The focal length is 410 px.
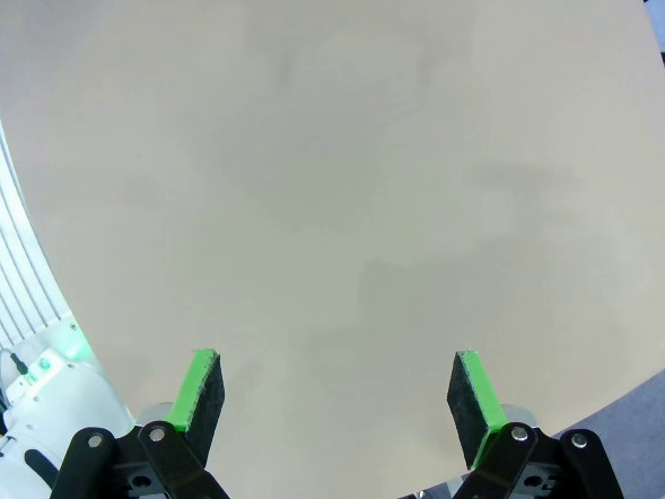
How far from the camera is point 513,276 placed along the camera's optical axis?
320 mm

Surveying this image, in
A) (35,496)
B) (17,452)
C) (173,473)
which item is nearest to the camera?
(173,473)

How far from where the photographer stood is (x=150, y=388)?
330 millimetres

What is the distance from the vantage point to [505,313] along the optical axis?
328 mm

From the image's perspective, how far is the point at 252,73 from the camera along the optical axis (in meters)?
0.270

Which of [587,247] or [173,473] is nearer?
[173,473]

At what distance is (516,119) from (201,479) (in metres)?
0.313

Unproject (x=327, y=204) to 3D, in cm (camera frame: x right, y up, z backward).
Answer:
(-0.3, 3.3, -29.7)

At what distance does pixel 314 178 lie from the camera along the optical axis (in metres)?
0.292

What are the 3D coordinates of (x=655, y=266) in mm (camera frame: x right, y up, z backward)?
(332, -15, -327)

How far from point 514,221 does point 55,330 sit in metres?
0.547

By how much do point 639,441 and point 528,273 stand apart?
2.102 metres

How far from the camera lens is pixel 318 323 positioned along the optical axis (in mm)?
321

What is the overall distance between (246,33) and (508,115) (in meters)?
0.206

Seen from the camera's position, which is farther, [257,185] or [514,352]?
[514,352]

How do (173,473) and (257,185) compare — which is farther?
(257,185)

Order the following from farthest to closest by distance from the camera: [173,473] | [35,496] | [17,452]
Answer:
[17,452] > [35,496] > [173,473]

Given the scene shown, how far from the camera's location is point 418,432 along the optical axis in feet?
1.165

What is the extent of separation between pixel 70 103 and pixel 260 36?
161mm

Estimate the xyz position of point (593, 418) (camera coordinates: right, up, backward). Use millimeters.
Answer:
(1153, -739, -1433)

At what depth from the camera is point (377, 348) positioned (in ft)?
1.079

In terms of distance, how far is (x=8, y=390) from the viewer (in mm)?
440

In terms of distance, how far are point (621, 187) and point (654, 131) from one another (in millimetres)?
73
